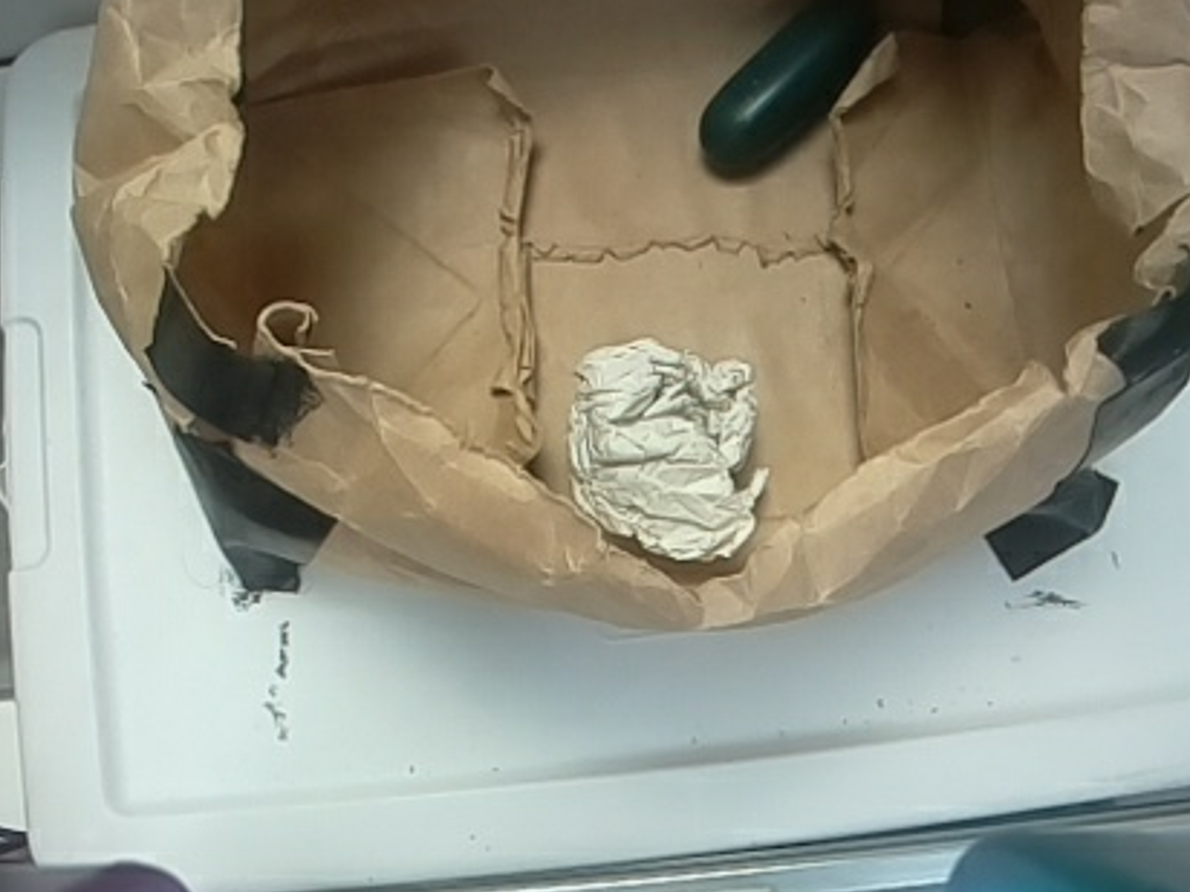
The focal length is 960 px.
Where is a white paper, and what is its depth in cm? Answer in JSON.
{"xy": [668, 451], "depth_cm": 25.7}
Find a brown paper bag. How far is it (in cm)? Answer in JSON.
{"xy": [148, 142], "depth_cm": 20.3}
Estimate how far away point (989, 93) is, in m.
0.291
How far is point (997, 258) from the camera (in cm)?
29.6
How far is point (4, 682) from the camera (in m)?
0.309
